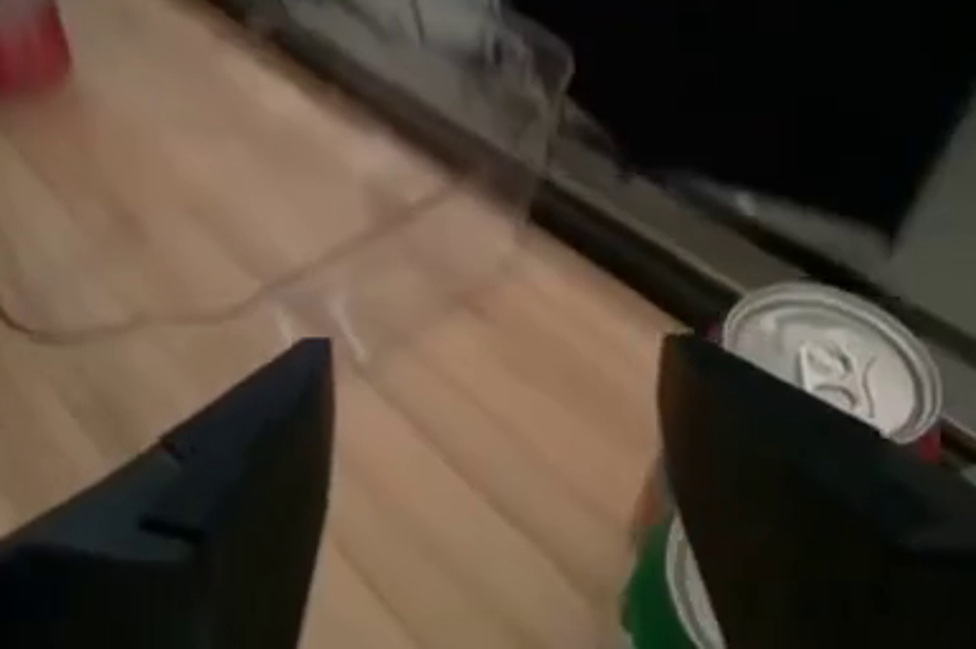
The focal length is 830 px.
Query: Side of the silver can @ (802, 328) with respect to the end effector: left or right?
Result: right
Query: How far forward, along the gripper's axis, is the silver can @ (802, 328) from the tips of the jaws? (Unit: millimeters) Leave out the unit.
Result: 108
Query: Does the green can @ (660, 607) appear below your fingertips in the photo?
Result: yes
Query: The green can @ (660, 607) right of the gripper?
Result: yes
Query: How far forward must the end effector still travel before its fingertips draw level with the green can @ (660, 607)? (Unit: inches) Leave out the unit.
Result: 2.9
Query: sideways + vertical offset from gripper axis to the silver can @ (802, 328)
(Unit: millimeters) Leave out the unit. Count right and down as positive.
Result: (100, 50)
